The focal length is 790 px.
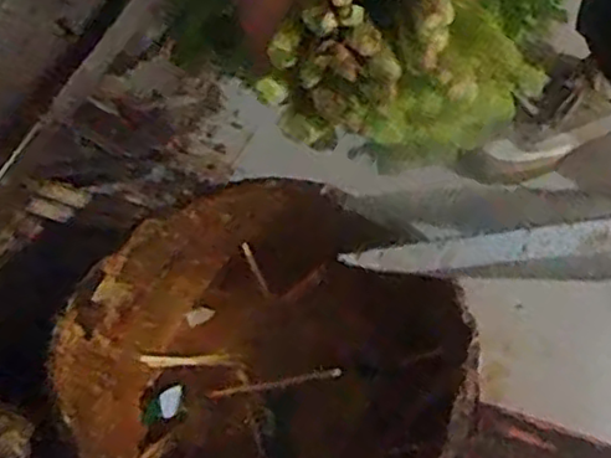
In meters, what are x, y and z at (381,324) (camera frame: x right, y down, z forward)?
(0.074, 0.091, 0.756)

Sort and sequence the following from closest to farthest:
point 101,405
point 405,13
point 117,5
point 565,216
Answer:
point 565,216 < point 405,13 < point 117,5 < point 101,405

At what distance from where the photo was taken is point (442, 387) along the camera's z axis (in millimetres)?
720

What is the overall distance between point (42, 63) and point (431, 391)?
0.454m

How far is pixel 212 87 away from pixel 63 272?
308 millimetres

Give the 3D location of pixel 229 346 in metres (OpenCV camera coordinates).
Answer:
(-0.072, 0.113, 0.773)

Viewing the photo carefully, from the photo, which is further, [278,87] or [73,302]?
[73,302]

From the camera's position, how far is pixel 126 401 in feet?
2.347

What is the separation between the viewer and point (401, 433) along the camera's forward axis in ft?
2.365

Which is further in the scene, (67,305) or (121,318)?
(121,318)

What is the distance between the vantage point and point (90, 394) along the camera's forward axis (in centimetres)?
66.6

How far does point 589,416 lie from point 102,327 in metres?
0.520

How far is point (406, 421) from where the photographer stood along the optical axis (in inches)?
28.46

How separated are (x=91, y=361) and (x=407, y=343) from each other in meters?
0.282

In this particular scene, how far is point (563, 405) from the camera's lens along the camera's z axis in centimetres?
85.0

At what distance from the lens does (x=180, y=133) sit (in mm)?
999

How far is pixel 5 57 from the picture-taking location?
1.347ft

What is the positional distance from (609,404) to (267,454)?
37.9 cm

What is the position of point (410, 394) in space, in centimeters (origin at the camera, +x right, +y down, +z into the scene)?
(9.8, 15.2, 72.8)

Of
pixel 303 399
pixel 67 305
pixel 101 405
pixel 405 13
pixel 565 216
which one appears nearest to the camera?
pixel 565 216

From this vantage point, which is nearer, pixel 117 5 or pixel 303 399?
pixel 117 5

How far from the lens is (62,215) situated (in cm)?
69.2

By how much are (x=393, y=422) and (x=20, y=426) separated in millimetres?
317
